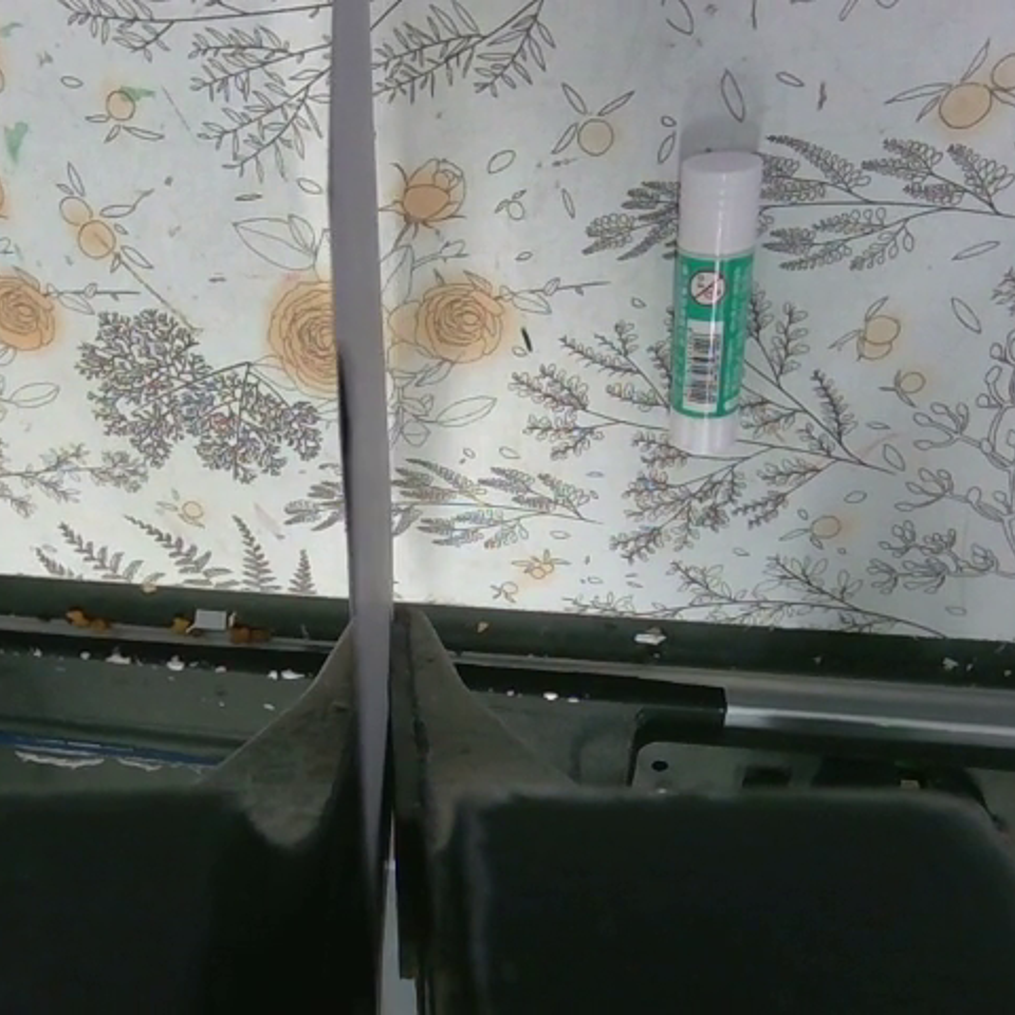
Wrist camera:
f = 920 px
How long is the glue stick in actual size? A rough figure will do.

84 mm

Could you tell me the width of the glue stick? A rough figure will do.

19 mm

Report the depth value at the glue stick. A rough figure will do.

226 mm

